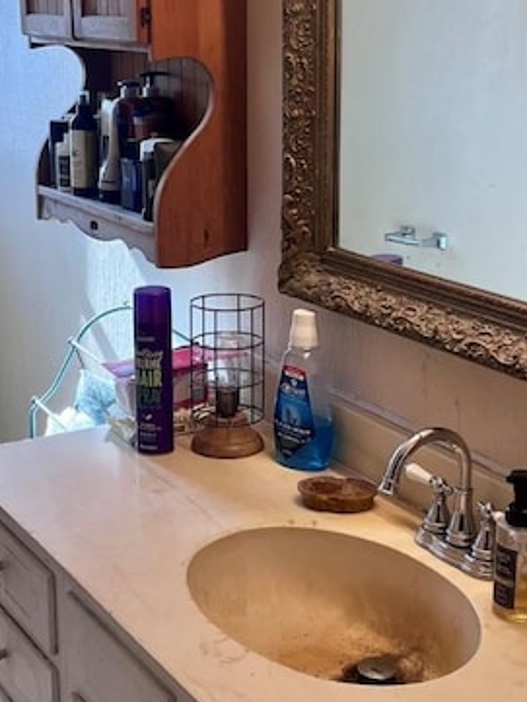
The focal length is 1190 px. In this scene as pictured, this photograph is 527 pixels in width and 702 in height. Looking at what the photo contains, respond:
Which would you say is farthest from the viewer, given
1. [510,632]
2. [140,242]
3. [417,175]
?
[140,242]

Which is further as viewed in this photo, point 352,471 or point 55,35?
point 55,35

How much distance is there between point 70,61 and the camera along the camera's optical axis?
2.69 meters

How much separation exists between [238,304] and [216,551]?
643 millimetres

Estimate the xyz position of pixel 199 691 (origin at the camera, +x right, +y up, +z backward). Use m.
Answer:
(-0.07, -0.37, -1.32)

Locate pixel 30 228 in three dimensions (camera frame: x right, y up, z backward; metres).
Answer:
(-0.62, 0.33, -3.12)

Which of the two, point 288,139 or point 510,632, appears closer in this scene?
point 510,632

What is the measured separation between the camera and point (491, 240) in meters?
1.58

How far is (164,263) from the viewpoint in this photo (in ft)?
6.61

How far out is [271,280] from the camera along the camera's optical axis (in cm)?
209

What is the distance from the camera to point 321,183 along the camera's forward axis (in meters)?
1.87

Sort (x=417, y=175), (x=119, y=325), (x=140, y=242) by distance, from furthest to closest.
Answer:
(x=119, y=325) → (x=140, y=242) → (x=417, y=175)

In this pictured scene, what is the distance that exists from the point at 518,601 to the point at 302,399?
1.86 ft

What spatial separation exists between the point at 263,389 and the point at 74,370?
3.06ft

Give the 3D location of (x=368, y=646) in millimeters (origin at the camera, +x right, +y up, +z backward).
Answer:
(145, -407, -1656)

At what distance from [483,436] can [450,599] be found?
9.6 inches

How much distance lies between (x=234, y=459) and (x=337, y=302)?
1.05 feet

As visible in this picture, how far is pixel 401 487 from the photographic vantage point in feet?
5.83

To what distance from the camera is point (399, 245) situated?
1.75m

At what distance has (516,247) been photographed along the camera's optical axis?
1.54 m

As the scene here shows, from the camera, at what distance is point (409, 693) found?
1.31 m

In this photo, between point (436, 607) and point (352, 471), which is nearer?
point (436, 607)

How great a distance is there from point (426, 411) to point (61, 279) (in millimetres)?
1443
